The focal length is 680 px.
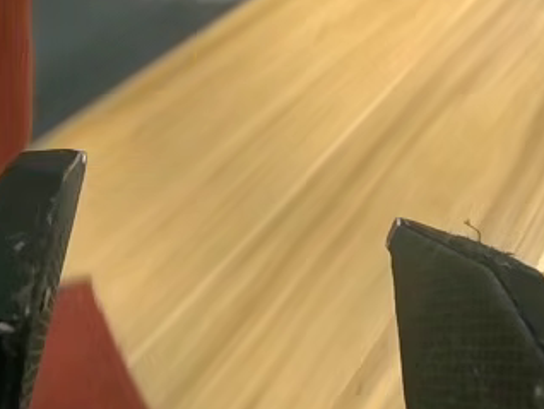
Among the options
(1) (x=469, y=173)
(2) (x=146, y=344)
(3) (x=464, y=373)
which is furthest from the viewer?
(1) (x=469, y=173)

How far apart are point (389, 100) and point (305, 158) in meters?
0.07

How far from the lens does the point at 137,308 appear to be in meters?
0.29

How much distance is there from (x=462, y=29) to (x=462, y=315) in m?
0.41

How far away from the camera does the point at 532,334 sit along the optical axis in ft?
0.24

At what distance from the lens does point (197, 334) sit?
0.30 m

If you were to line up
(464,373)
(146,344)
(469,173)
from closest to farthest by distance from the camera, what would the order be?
(464,373) → (146,344) → (469,173)

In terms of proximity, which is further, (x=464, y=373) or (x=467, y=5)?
(x=467, y=5)

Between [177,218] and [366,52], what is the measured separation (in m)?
0.18

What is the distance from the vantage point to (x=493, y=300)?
0.08m

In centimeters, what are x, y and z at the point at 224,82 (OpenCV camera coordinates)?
(-2.6, -6.8, 37.9)

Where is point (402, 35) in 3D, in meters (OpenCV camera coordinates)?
(0.084, -0.108, 0.441)

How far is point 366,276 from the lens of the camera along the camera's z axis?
34.0 centimetres

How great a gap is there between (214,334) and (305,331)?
0.139 feet

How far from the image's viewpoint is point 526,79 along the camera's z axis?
45.2 cm

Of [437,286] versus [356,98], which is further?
[356,98]

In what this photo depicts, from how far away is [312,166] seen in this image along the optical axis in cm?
36.6

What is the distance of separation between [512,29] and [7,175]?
17.81 inches

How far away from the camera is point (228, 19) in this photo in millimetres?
405

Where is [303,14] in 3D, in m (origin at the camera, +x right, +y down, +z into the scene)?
(0.020, -0.119, 0.426)

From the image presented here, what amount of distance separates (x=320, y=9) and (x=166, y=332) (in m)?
0.24

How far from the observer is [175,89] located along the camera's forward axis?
36.6 cm

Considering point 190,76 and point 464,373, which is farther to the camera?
point 190,76
